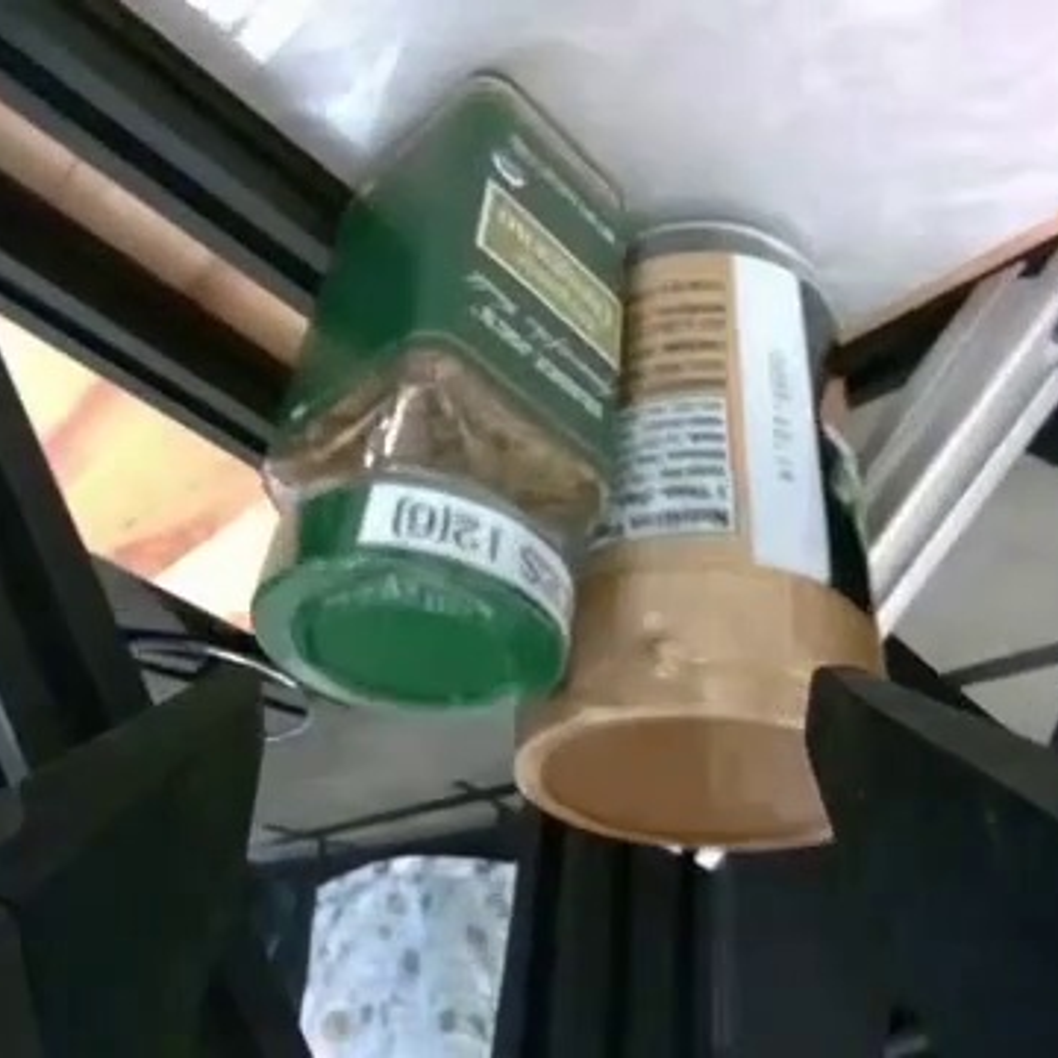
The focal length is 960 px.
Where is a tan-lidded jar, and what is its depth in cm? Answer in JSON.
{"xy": [709, 530], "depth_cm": 14.5}
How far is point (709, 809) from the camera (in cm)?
16.1
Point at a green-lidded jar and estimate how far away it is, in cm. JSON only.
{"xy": [442, 412], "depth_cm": 13.2}
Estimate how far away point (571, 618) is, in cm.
13.3
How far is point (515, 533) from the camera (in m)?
0.126
